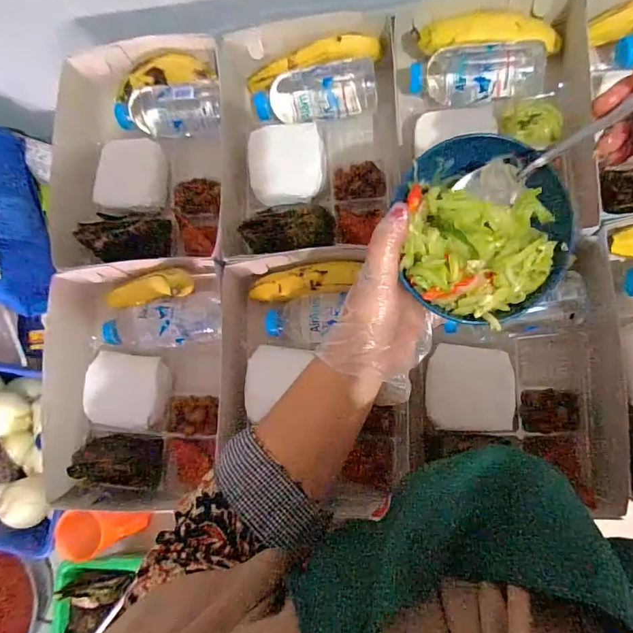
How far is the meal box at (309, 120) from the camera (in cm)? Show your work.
Edges: (313, 16), (312, 248)
Real span ~ 28.3 cm
Apparent span = sqrt((313 - 312)**2 + (248 - 16)**2) = 232 px
Focal length ~ 420 px
Distance from the camera = focal length * real span / apparent span = 420 * 28.3 / 232 = 51.2 cm
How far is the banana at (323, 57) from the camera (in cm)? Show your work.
Edges: (247, 80), (382, 44)
Real span ~ 16.9 cm
Apparent span = sqrt((382 - 247)**2 + (80 - 44)**2) = 140 px
Distance from the camera = focal length * real span / apparent span = 420 * 16.9 / 140 = 50.7 cm
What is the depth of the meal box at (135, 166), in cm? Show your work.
Edges: (134, 39), (134, 260)
Real span ~ 28.1 cm
Apparent span = 260 - 39 = 221 px
Distance from the camera = focal length * real span / apparent span = 420 * 28.1 / 221 = 53.4 cm
